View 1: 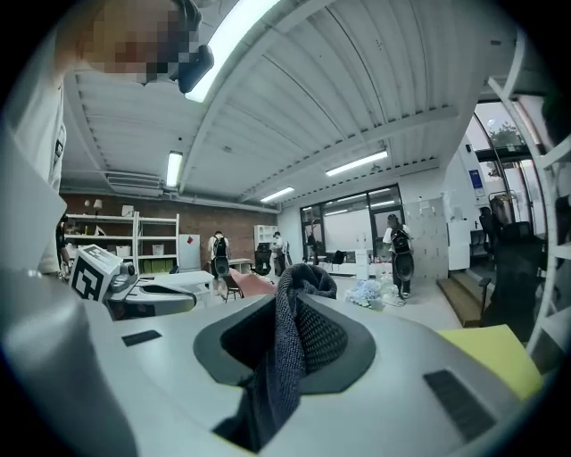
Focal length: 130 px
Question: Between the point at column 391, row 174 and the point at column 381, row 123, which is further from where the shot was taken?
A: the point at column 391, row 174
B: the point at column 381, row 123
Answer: A

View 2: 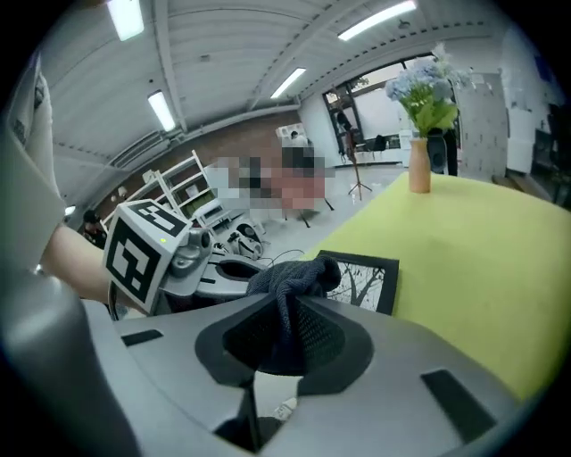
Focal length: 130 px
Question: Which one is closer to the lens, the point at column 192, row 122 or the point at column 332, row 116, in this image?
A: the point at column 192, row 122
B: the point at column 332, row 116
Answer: A

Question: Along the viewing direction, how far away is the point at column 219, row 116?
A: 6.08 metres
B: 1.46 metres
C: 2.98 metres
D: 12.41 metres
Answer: C

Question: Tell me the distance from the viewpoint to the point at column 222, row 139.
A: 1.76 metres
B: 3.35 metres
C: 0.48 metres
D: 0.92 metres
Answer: B

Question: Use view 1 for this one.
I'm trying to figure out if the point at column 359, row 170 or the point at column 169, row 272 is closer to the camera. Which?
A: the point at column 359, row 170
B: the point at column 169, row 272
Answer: B

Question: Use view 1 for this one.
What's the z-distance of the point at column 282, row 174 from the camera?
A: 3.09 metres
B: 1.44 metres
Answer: A

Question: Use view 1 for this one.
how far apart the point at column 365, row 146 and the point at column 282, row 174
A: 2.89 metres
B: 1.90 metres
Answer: B

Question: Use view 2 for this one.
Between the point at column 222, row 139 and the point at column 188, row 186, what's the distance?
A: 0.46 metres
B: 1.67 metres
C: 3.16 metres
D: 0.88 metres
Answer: B

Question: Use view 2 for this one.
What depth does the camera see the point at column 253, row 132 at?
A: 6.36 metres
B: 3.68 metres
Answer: B

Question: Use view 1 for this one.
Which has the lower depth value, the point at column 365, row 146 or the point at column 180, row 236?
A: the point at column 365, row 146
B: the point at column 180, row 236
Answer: A

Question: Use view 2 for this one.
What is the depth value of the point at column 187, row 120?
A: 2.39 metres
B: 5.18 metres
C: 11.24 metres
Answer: A

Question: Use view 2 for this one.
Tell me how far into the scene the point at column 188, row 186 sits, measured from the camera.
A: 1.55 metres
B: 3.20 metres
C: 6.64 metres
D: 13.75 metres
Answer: B

